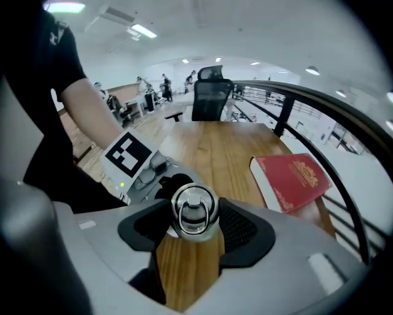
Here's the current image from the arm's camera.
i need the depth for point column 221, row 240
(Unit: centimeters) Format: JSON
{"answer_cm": 14.2}
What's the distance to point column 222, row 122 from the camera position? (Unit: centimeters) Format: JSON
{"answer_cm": 54.2}
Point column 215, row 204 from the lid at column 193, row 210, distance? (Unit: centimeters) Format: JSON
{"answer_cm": 2.9}
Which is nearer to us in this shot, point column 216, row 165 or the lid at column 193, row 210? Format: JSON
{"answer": "lid at column 193, row 210"}
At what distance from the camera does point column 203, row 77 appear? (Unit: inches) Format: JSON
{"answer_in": 32.6}
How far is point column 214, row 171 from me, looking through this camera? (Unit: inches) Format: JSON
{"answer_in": 10.8}
